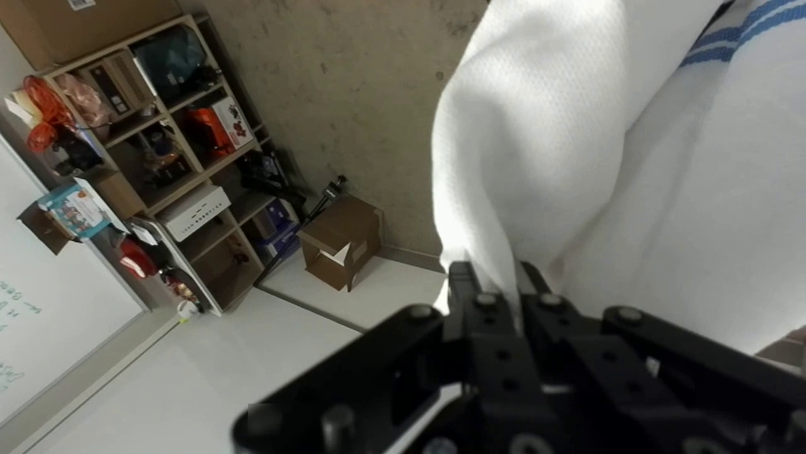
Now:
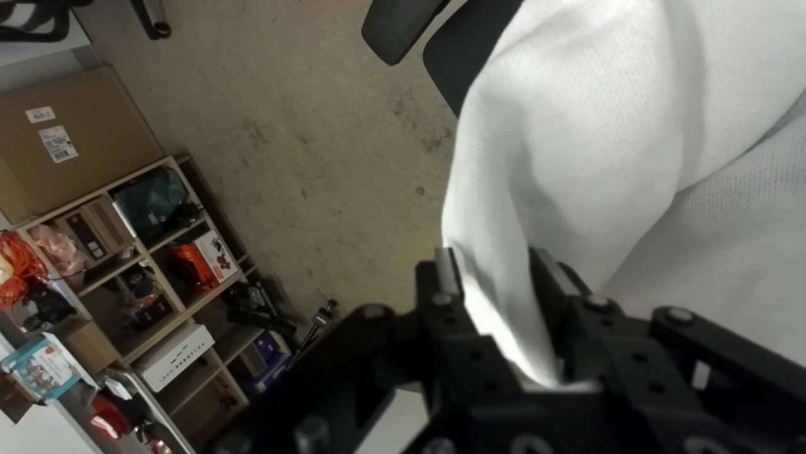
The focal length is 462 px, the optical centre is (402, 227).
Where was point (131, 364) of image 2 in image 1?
[155, 215]
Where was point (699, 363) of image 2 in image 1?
on the gripper
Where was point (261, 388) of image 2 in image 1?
[271, 251]
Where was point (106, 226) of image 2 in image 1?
[127, 81]
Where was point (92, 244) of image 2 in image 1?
[115, 99]
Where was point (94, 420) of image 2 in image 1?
[123, 260]
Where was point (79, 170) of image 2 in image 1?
[98, 20]
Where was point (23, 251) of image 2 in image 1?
[51, 98]
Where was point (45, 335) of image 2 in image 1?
[77, 181]
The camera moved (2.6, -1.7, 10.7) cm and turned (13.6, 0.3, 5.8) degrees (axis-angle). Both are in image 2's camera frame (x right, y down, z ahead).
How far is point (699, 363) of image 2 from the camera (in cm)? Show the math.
Match in image 1: it moves with the camera, so can't triangulate
Depth by eye ≈ 11.5 cm
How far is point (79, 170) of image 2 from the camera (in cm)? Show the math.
Match in image 1: (98, 20)
Lens distortion: small
Without the rotation = (98, 20) rotated by (-13.6, -0.3, -5.8) degrees = (102, 169)
Shift in x = 102 - 79 = 23 px
Pixels from centre = 102 - 402 = -300 px
Depth = (focal length · move right - pixels from centre · move ahead) / shift = (462 · 2.6 - (-300) · 10.7) / 23 = (1201.2 - (-3210)) / 23 = 4411.2 / 23 = 191.8 cm
